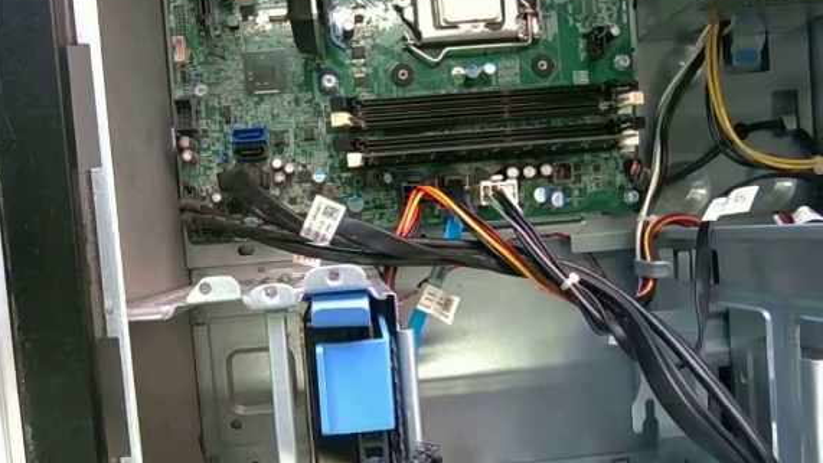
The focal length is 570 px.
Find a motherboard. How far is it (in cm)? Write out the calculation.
Position in the image: (366, 54)
Endpoints: (172, 68), (632, 68)
Apparent size = 632 − 172 = 460 px
Real size ≈ 24.5 cm
Distance from the camera = focal length × real size / apparent size = 570 × 24.5 / 460 = 30.4 cm
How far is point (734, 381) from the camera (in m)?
0.312
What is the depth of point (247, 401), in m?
0.316
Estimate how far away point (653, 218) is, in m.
0.292
